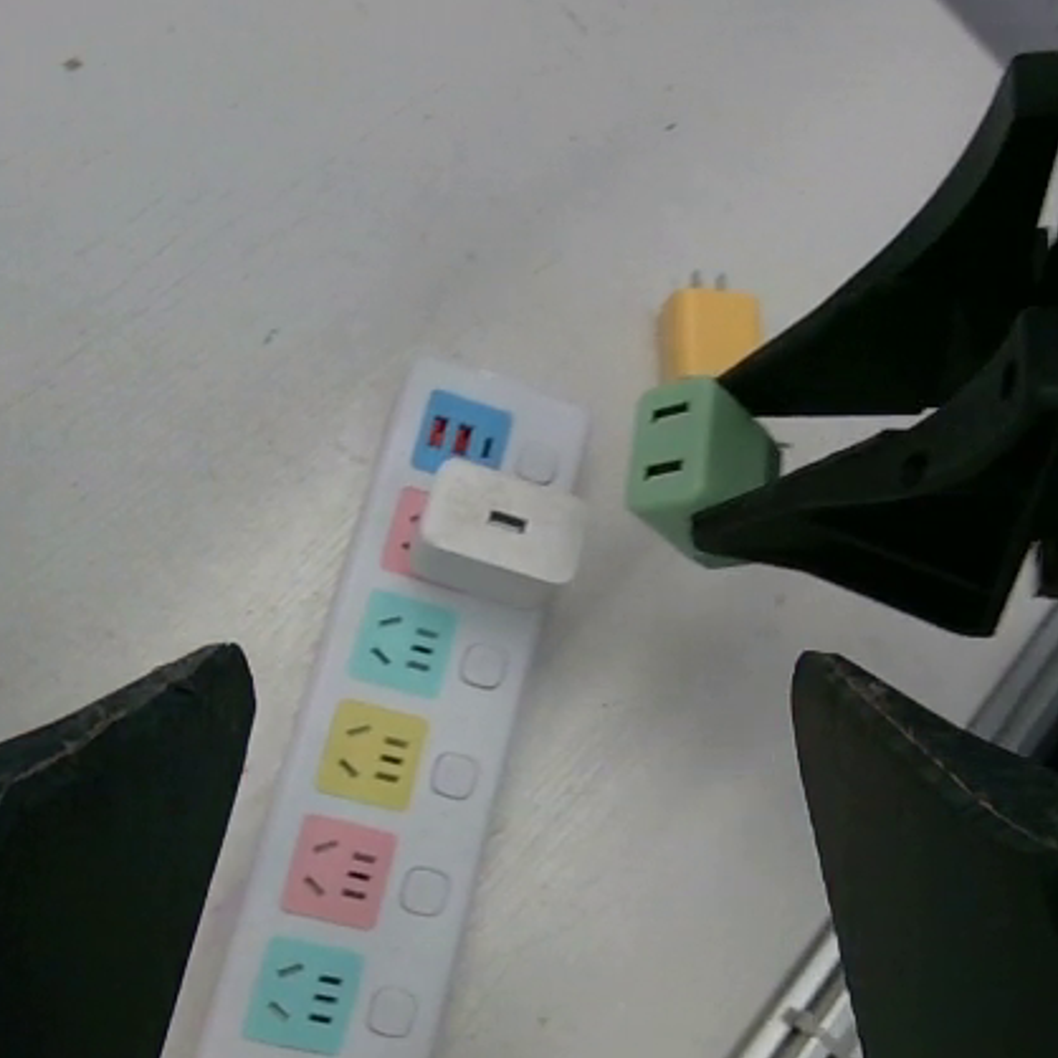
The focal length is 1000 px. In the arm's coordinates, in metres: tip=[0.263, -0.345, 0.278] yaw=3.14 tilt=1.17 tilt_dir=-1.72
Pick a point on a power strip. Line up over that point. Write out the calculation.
Power strip: at (337, 968)
Going straight down, the gripper lands at: (343, 759)
Offset right in the image ~ 0.002 m
Offset up in the image ~ -0.070 m
Image right, in the arm's axes = (cos(yaw), sin(yaw)) = (cos(3.14), sin(3.14)) = (-1.000, 0.002)
Image up, in the arm's axes = (-sin(yaw), cos(yaw)) = (-0.002, -1.000)
Move = offset right * image right + offset up * image up = 0.002 * (-1.000, 0.002) + (-0.070) * (-0.002, -1.000) = (-0.002, 0.070) m
Target = tip + move = (0.263, -0.345) + (-0.002, 0.070) = (0.261, -0.275) m
Distance to move = sqrt((-0.002)**2 + 0.070**2) = 0.070 m
Lined up before the move (within 0.02 m)? 0.070 >= 0.02, so no
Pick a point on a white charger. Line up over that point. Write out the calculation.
White charger: at (502, 537)
Going straight down, the gripper lands at: (343, 759)
Offset right in the image ~ 0.042 m
Offset up in the image ~ 0.070 m
Image right, in the arm's axes = (cos(yaw), sin(yaw)) = (cos(3.14), sin(3.14)) = (-1.000, 0.002)
Image up, in the arm's axes = (-sin(yaw), cos(yaw)) = (-0.002, -1.000)
Move = offset right * image right + offset up * image up = 0.042 * (-1.000, 0.002) + 0.070 * (-0.002, -1.000) = (-0.042, -0.070) m
Target = tip + move = (0.263, -0.345) + (-0.042, -0.070) = (0.221, -0.415) m
Distance to move = sqrt((-0.042)**2 + (-0.070)**2) = 0.082 m
Lined up before the move (within 0.02 m)? 0.082 >= 0.02, so no
